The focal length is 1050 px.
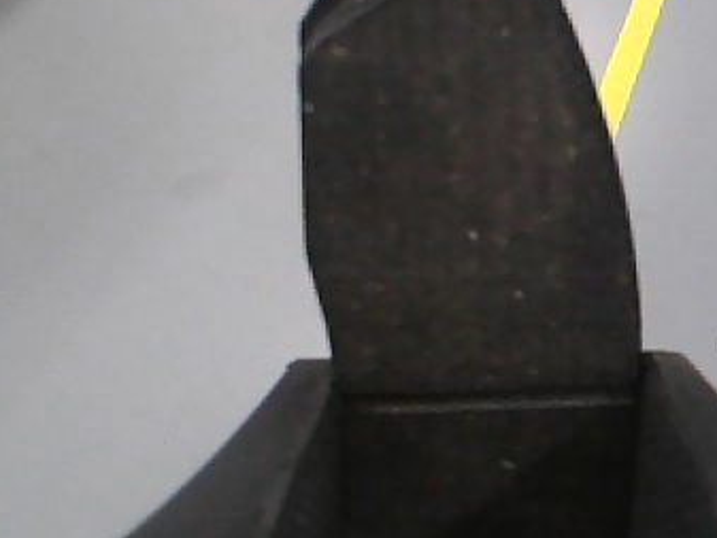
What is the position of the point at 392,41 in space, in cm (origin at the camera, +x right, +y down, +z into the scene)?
(0.3, -2.4, 10.7)

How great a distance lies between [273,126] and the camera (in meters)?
1.792

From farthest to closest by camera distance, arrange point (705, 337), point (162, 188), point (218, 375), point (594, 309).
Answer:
point (162, 188), point (218, 375), point (705, 337), point (594, 309)

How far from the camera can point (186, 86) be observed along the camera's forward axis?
1.921m

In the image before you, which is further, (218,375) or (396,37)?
(218,375)

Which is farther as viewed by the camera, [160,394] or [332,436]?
[160,394]

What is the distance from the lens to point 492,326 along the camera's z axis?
11.8 cm

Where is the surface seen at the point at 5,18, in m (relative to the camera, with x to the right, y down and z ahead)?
(-0.709, -0.513, 2.203)

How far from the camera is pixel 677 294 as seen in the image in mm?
1396

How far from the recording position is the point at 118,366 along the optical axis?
1.494 metres

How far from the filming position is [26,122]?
1932 mm

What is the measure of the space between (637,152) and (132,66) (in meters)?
0.960

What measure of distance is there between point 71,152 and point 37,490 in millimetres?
667

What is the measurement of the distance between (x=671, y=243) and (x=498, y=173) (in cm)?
141.6

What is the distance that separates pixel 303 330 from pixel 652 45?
818 millimetres

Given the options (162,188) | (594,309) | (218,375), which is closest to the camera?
(594,309)

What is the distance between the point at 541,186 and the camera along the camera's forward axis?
4.42 inches

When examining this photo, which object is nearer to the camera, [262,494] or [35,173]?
[262,494]

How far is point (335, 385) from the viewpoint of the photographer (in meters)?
0.123

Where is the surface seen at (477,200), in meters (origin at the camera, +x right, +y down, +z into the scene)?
(0.013, -0.007, 0.113)

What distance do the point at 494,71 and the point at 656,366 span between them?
3.9cm

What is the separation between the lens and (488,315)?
11.8cm
